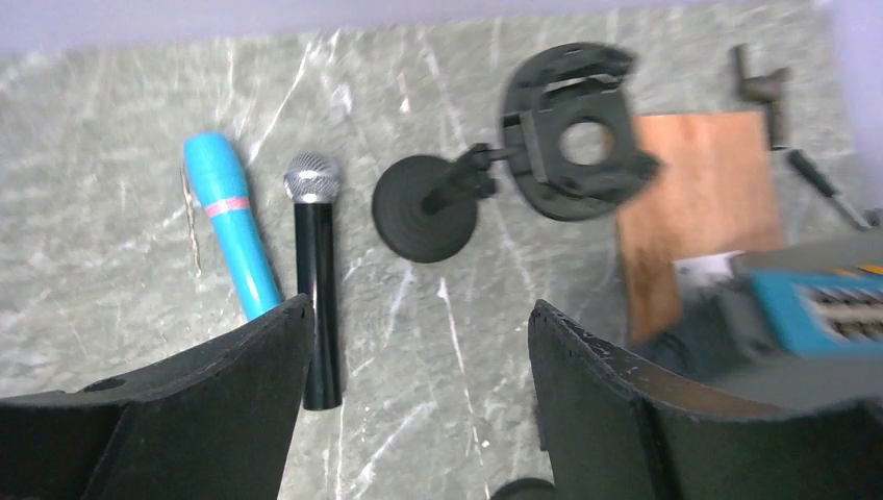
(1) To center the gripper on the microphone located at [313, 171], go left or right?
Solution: left
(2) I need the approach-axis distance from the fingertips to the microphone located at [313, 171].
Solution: 22 centimeters
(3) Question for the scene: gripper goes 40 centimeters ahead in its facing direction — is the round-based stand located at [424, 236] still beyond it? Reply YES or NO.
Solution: NO
